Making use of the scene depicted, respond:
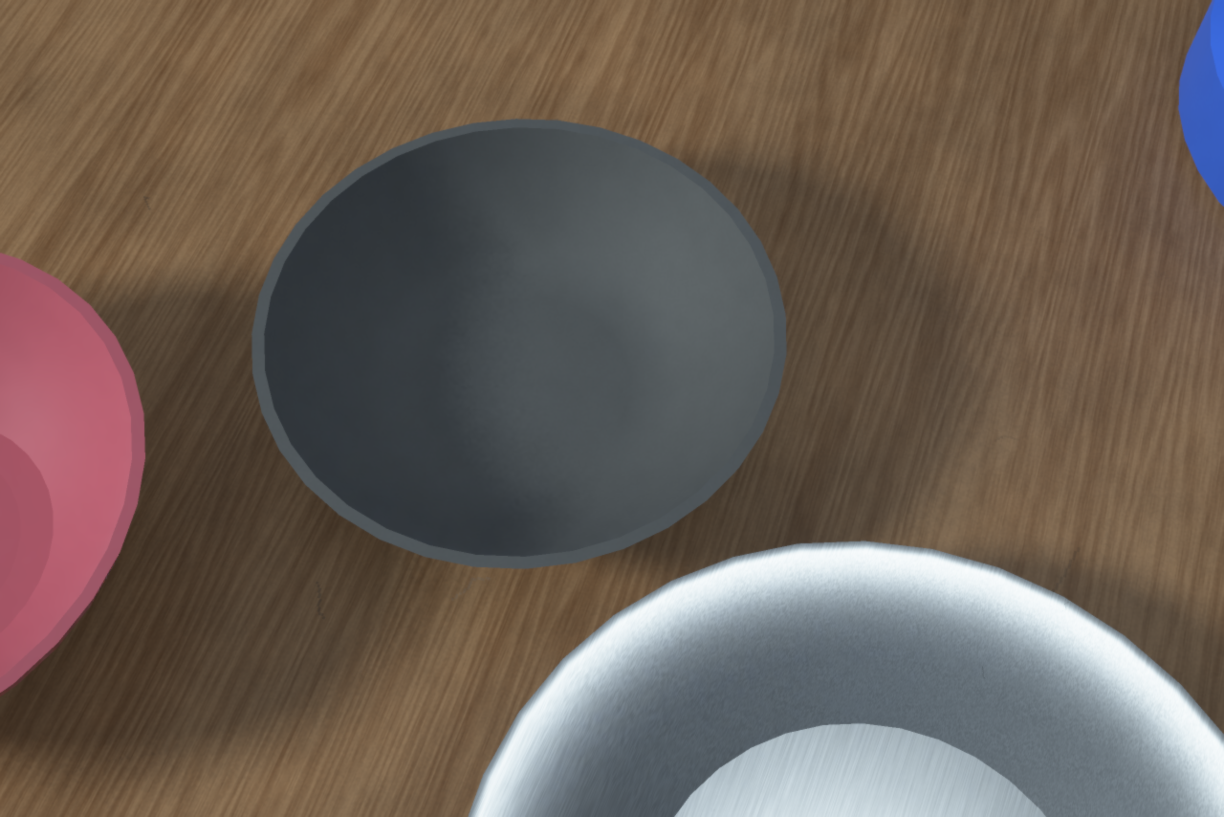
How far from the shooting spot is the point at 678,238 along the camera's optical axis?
1.327ft

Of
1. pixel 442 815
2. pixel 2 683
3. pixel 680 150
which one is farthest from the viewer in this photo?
pixel 680 150

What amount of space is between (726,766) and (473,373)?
0.399ft

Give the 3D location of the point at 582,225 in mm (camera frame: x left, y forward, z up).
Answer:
(8, 415, 50)

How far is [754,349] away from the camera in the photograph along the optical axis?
0.380 metres

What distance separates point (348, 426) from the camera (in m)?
0.384

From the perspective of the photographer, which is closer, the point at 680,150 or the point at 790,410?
the point at 790,410

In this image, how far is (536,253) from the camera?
1.368 ft

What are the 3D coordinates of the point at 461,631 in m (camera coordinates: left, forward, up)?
(0.036, 0.369, -0.054)

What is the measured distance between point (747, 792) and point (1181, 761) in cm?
9.6

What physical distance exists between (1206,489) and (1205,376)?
0.034 meters

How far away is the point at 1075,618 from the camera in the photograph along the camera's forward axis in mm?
351

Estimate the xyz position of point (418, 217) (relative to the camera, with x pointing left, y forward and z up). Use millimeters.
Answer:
(52, 409, 51)

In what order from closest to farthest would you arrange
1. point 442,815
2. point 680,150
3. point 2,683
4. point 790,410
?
1. point 2,683
2. point 442,815
3. point 790,410
4. point 680,150

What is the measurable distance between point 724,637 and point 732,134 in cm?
16.3

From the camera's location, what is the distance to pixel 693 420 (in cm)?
38.6

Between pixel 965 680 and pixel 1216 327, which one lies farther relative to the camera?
pixel 1216 327

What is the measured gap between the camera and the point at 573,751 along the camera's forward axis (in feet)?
1.114

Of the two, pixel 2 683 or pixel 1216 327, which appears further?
pixel 1216 327

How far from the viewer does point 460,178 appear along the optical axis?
41.0 centimetres

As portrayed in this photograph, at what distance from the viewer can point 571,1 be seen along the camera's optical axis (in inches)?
18.64

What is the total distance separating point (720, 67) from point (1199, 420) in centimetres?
17.1

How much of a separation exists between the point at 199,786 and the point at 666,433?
5.51 inches
